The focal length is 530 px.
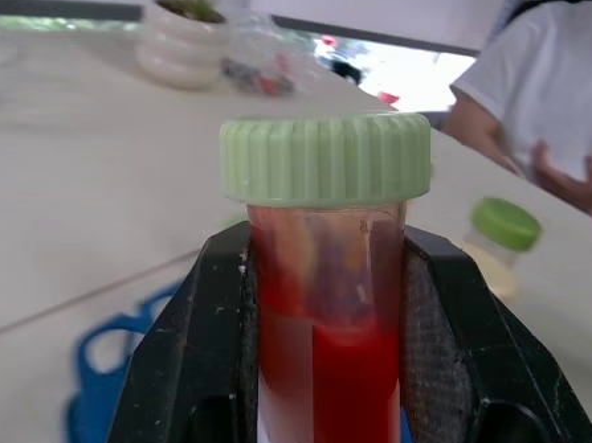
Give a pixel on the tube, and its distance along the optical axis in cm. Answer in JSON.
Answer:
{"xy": [327, 344], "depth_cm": 8.3}

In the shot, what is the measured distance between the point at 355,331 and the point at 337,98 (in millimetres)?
695

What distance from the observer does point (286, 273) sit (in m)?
0.083

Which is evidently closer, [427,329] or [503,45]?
[427,329]

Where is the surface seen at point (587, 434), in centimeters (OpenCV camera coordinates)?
(3.2, 2.3, 5.9)

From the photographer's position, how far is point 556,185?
97.3 cm

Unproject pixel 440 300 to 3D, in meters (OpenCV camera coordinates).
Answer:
(0.019, 0.010, 0.070)

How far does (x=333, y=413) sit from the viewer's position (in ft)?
0.278

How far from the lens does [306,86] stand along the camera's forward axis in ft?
2.450

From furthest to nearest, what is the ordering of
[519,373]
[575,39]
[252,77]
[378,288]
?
[575,39] → [252,77] → [378,288] → [519,373]

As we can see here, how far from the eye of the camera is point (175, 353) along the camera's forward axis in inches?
2.48

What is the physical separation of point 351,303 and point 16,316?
0.239m

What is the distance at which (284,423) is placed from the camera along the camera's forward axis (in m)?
0.089

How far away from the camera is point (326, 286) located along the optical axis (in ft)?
0.267

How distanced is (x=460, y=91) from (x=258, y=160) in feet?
3.494

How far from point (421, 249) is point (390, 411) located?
28mm

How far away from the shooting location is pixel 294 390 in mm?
86

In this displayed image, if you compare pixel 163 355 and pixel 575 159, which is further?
pixel 575 159
